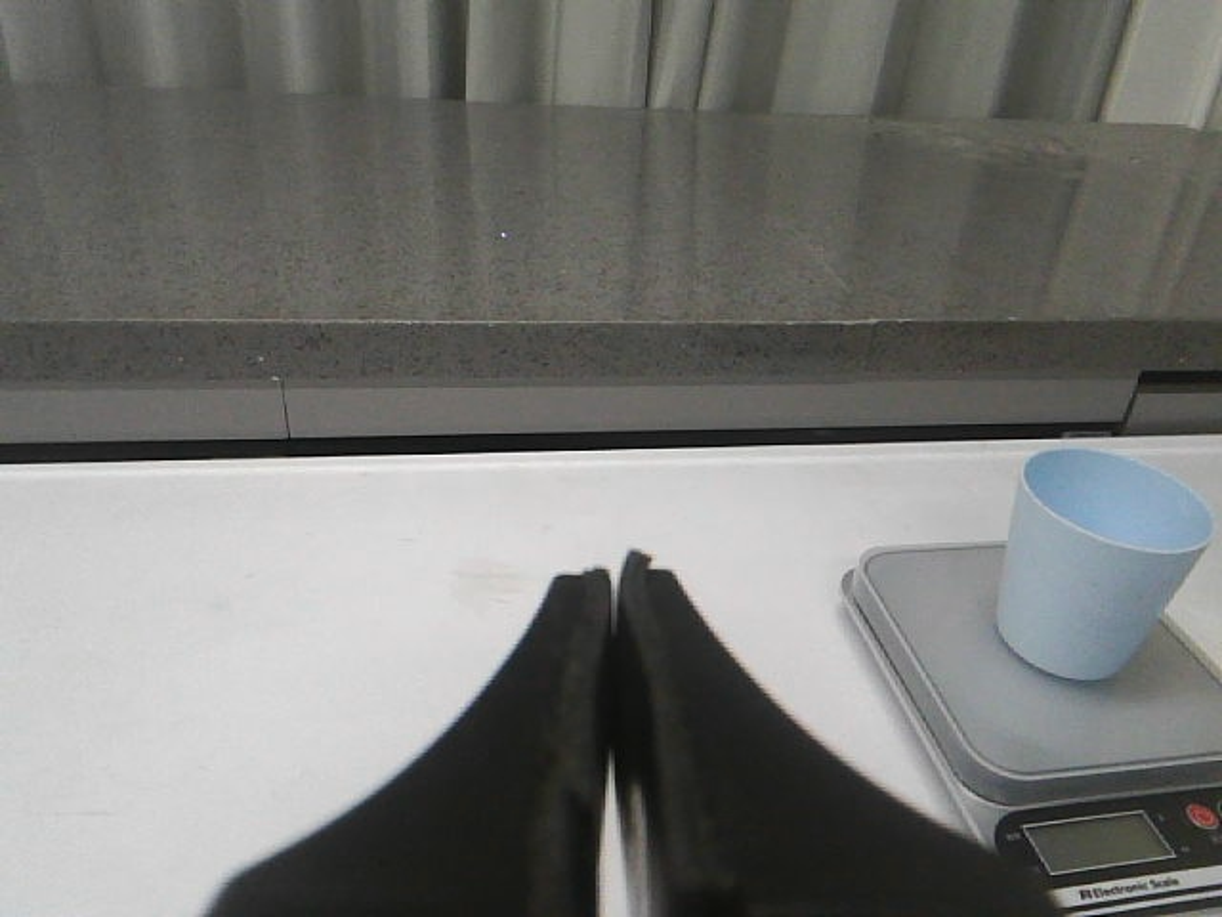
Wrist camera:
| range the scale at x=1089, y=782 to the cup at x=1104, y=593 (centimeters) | 7.4 |
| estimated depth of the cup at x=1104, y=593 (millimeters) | 376 |
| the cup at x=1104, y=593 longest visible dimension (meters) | 0.099 |
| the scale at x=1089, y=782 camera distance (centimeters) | 37.2 |
